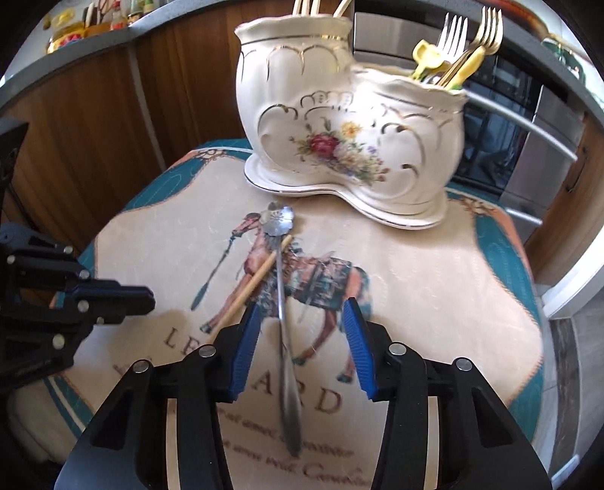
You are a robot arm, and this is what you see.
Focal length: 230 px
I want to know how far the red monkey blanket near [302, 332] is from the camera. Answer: I can't tell, because I don't see any red monkey blanket.
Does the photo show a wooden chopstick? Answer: yes
